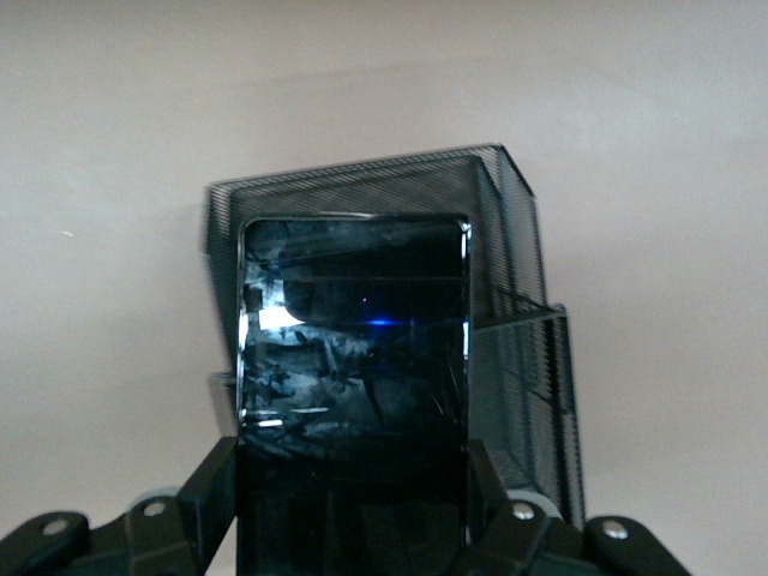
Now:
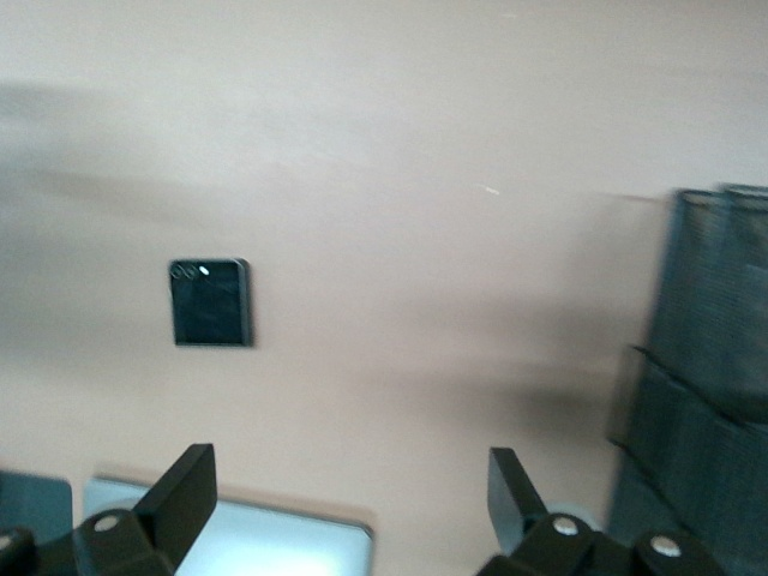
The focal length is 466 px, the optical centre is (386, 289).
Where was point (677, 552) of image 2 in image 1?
on the gripper
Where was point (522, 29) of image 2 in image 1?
[42, 85]
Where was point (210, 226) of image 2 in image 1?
out of view
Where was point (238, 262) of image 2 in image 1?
out of view
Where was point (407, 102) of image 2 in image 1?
out of view
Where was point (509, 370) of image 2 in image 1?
[155, 389]
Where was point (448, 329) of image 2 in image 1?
[84, 371]
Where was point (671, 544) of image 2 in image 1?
on the gripper
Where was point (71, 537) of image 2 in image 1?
on the gripper
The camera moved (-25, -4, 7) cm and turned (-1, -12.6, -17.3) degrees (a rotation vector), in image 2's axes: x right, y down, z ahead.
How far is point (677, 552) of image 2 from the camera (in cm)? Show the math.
In image 1: it moves with the camera, so can't triangulate
Depth: about 9.3 cm
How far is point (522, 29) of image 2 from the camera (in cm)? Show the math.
In image 1: (42, 85)
Lens distortion: small
Without the rotation = (42, 85) rotated by (1, 12.6, 17.3) degrees = (243, 28)
Shift in x = 243 - 522 = -279 px
Pixels from centre = 243 - 386 = -143 px
Depth = (focal length * move right - pixels from centre * move ahead) / shift = (466 * (-25) - (-143) * 7) / (-279) = (-11650 - (-1001)) / (-279) = -10649 / (-279) = 38.2 cm
